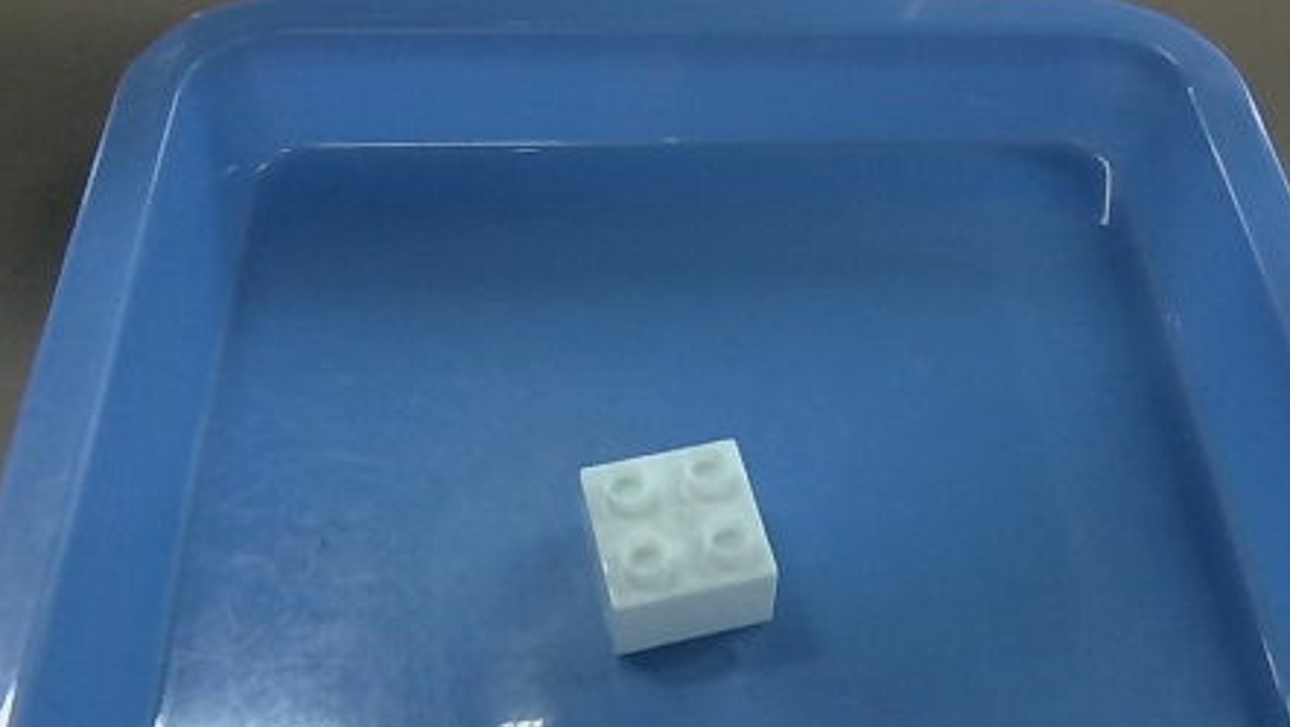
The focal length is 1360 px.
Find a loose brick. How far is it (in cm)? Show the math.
Pixel: (678, 538)
Opposite edges: (662, 454), (701, 634)
Span in pixels = √((701 − 662)² + (634 − 454)²) = 184 px
True span ≈ 3.6 cm
Distance from the camera = focal length × true span / span in pixels = 1360 × 3.6 / 184 = 26.6 cm
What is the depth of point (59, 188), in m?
0.333
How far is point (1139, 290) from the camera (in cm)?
32.8
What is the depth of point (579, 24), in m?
0.329
